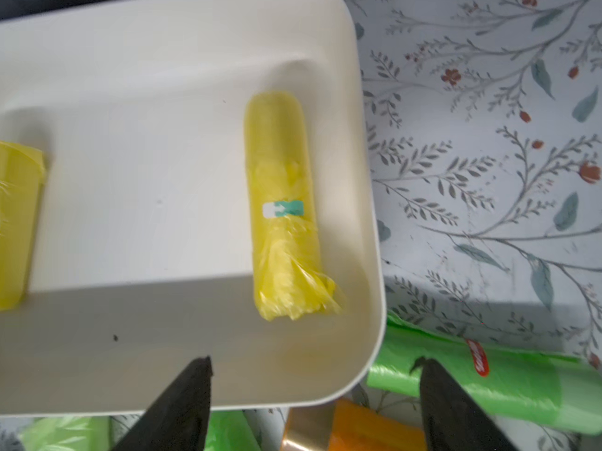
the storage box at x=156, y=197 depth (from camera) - 11.1 inches.
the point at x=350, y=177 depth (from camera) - 10.1 inches.
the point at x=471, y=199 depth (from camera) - 9.6 inches.
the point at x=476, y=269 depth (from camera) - 9.5 inches.
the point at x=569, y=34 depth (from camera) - 9.3 inches.
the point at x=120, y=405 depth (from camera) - 8.6 inches.
